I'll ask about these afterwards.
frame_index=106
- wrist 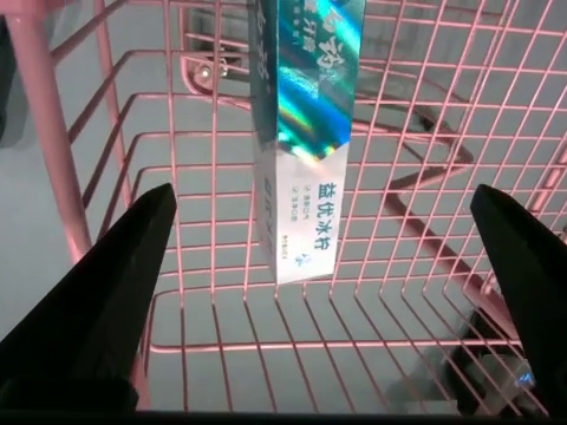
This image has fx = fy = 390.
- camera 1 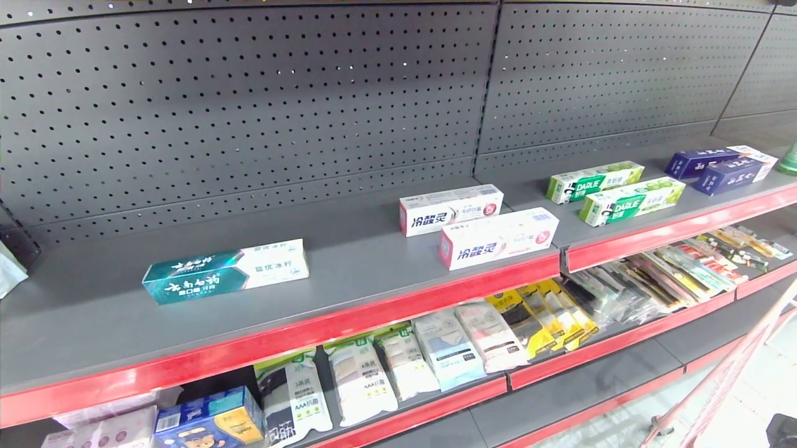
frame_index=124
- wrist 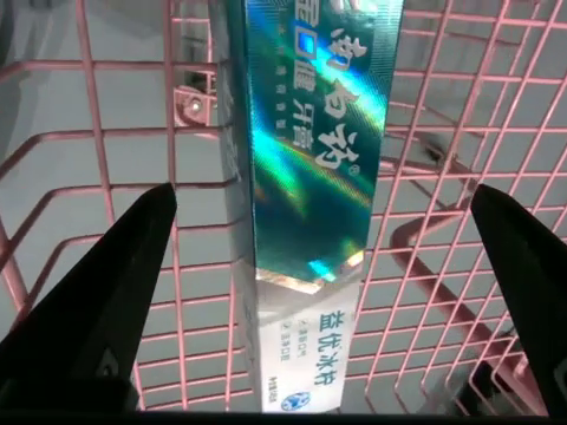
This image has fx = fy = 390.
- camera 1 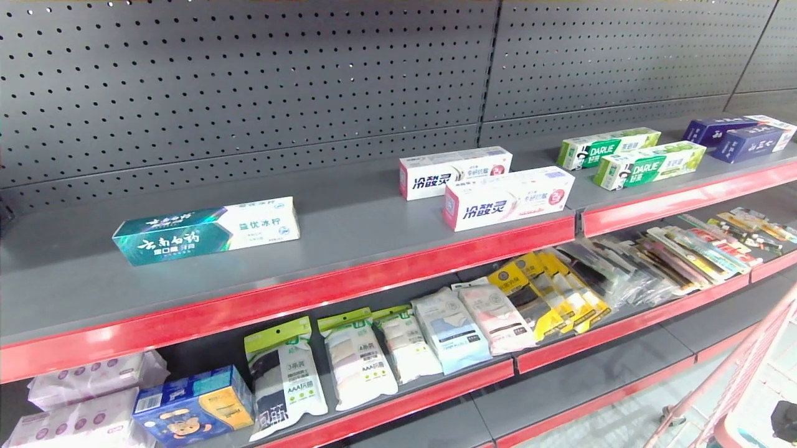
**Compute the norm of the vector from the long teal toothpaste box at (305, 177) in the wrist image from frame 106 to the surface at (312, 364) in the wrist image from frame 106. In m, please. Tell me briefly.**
Just about 1.377 metres.

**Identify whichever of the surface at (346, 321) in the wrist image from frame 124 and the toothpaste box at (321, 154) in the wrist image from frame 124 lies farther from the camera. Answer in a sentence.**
My answer is the surface at (346, 321) in the wrist image from frame 124.

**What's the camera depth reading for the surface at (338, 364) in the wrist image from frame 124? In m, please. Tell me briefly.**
0.164 metres, roughly.

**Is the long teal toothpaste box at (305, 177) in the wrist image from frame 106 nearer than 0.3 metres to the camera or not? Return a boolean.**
true

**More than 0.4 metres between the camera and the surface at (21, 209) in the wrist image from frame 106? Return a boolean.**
true

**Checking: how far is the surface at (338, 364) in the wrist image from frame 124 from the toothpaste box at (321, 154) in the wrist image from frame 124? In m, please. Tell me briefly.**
Straight line: 0.101 metres.

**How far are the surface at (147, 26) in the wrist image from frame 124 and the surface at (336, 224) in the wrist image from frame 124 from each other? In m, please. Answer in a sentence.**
I get 0.637 metres.

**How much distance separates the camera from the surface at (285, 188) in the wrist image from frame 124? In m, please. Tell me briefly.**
About 0.107 metres from the camera.

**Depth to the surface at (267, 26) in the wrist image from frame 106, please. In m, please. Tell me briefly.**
0.165 metres or so.

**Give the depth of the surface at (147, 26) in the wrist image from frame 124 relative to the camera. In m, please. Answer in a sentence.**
It's about 0.625 metres away.

